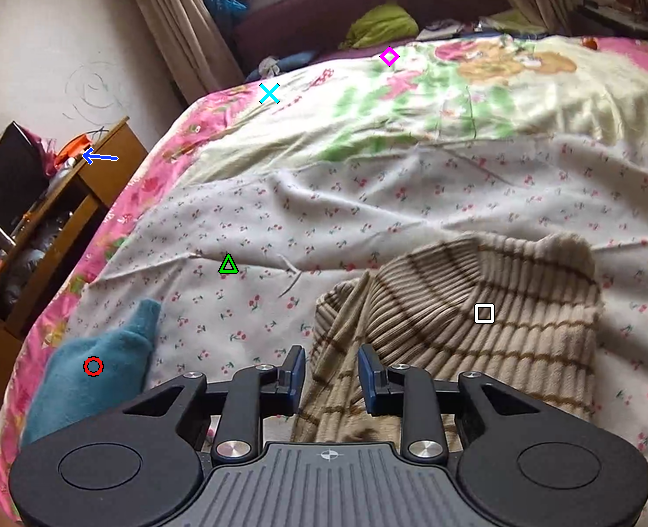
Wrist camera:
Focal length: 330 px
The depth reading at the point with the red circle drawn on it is 28.7 centimetres.
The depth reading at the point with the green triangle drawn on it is 39.4 centimetres.
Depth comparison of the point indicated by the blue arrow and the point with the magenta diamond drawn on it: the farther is the point indicated by the blue arrow.
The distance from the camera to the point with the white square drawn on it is 20.7 centimetres.
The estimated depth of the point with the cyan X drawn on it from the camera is 88.4 centimetres.
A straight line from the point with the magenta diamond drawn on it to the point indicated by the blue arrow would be 123.9 centimetres long.
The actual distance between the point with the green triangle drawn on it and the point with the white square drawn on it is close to 29.8 centimetres.
